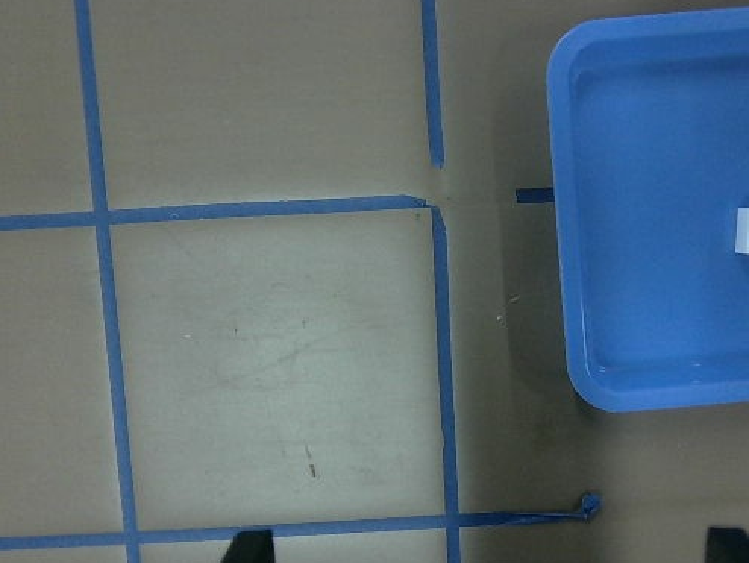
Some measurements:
end effector to the tray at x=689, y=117 axial - 36 centimetres
wrist image vertical delta from the gripper axis to the tray - 14 centimetres up
the tray left/right of gripper - right
